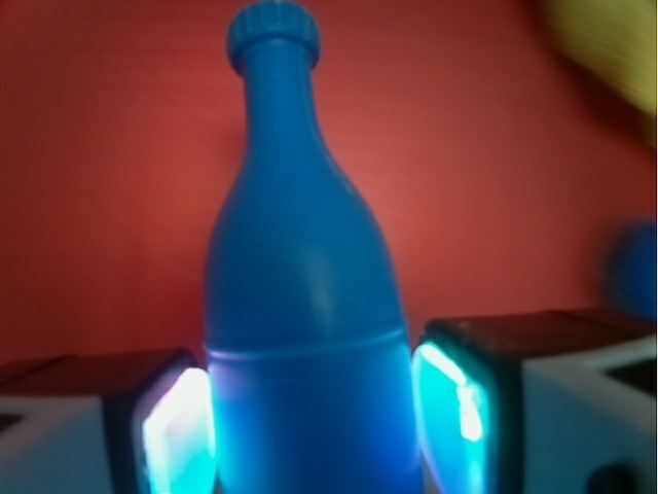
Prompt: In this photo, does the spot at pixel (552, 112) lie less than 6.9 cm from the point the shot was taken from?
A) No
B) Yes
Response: A) No

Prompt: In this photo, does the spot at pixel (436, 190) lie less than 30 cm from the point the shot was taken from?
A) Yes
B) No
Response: A) Yes

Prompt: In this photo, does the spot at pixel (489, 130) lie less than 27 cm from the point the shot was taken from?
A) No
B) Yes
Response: B) Yes

